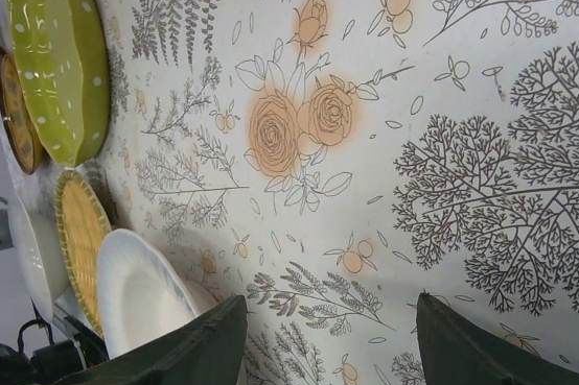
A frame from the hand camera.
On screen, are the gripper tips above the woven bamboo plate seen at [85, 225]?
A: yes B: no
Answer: B
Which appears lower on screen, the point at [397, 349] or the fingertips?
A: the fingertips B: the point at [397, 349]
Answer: B
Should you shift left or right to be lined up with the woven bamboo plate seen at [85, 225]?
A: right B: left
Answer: B
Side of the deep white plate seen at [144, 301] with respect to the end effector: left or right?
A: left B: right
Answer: A
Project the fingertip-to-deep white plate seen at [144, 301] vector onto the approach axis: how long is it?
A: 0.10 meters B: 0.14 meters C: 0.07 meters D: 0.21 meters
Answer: A
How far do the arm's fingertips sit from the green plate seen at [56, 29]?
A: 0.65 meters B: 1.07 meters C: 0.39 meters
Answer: C
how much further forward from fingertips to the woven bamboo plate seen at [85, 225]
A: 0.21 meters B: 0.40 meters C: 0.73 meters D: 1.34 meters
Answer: A
